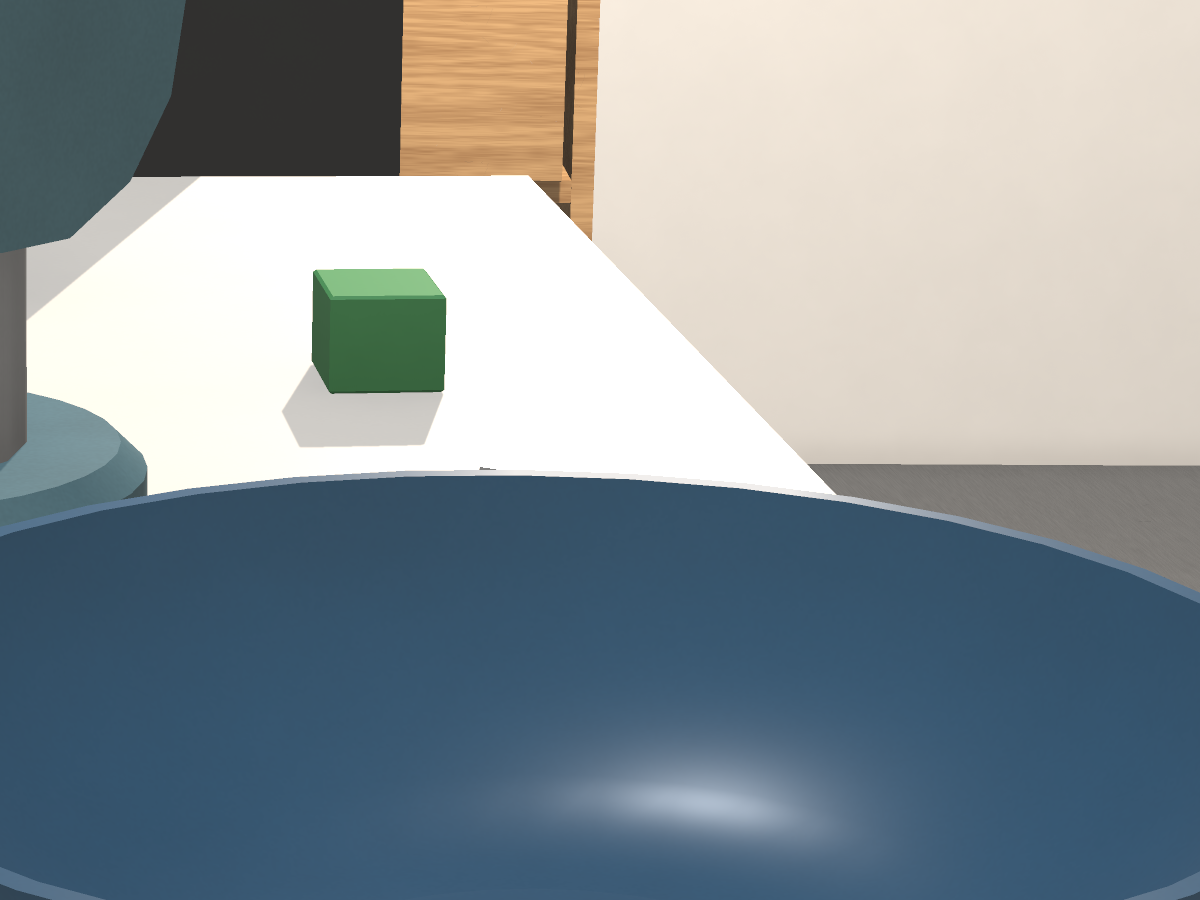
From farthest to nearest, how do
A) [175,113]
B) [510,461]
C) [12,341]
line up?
[175,113] → [510,461] → [12,341]

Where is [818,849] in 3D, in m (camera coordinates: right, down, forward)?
(0.028, 0.052, 0.496)

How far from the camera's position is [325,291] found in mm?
756

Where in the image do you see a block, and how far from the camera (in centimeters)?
[378, 331], 75.3 centimeters

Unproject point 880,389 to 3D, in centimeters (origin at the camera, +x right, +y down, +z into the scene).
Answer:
(28.6, -6.2, 391.6)

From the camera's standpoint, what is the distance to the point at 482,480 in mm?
527

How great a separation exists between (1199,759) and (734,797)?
6.8 cm

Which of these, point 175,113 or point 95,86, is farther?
point 175,113

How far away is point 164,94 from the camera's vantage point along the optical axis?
1.848 ft

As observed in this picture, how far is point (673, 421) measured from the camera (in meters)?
0.743

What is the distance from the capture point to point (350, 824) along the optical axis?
499 mm

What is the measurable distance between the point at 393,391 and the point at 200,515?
9.66 inches

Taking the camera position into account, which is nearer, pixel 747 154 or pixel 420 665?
pixel 420 665

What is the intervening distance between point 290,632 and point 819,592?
0.072 meters

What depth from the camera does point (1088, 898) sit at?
1.520 ft

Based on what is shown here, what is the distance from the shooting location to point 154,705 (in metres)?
0.499

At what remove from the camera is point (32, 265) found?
0.860 m

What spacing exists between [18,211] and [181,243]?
0.350 m
